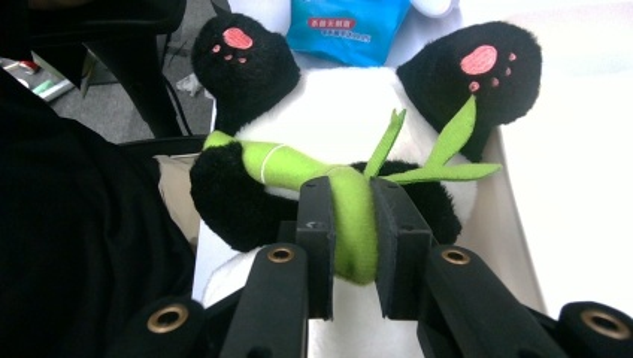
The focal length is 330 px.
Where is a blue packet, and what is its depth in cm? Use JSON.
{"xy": [341, 30], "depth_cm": 32.7}
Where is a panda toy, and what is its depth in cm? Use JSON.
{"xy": [320, 111], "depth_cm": 15.5}
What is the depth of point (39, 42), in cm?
39.7
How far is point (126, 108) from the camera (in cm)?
124.0
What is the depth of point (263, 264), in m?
0.065
